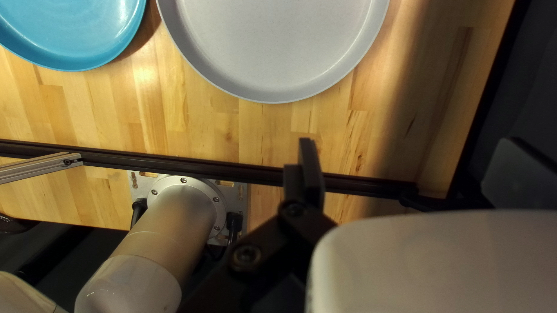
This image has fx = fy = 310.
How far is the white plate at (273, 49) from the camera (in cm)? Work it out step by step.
Real span ≈ 21.3 cm
Opposite edges: (180, 51), (366, 51)
Span in pixels = 366 - 180 = 186 px
Depth = focal length * real span / span in pixels = 310 * 21.3 / 186 = 35.5 cm
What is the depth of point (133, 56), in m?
0.394
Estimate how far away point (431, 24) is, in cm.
33.9
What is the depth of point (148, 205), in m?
0.492
